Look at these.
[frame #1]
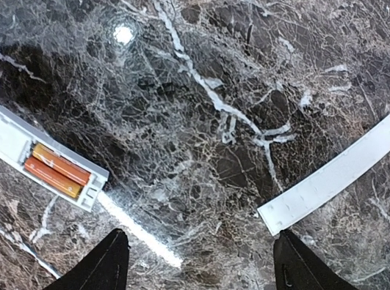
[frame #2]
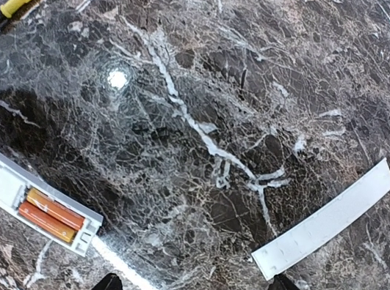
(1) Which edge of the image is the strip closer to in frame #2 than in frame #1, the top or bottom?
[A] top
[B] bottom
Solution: B
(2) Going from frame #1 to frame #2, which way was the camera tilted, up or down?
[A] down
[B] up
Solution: B
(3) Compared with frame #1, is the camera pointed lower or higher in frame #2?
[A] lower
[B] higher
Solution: B
